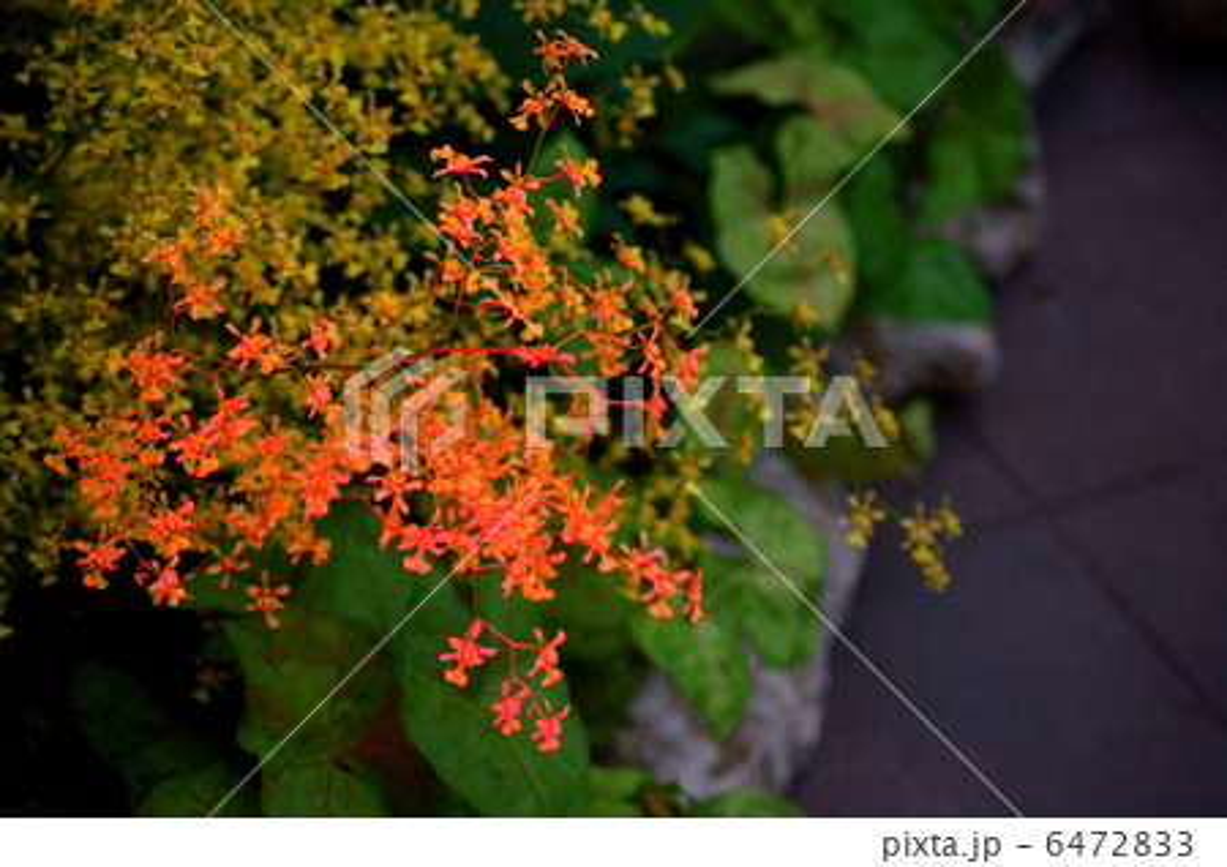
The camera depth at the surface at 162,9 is 1082 mm.
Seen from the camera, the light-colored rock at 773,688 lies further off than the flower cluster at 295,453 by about 508 mm.
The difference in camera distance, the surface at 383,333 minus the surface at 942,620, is -574 mm.
